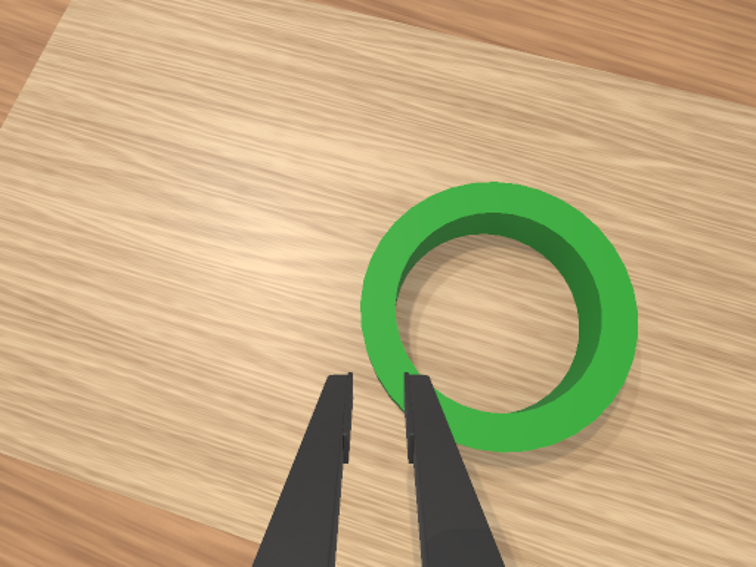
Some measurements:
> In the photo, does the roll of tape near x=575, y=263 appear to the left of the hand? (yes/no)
No.
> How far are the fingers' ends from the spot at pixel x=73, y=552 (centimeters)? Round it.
16 centimeters.
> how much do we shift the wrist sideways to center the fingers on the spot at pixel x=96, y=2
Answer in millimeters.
Left: 142 millimeters.
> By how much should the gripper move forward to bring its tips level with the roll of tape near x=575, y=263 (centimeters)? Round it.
9 centimeters.
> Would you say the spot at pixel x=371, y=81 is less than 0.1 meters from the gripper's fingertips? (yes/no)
No.
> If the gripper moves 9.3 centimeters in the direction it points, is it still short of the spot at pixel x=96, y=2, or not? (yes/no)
Yes.
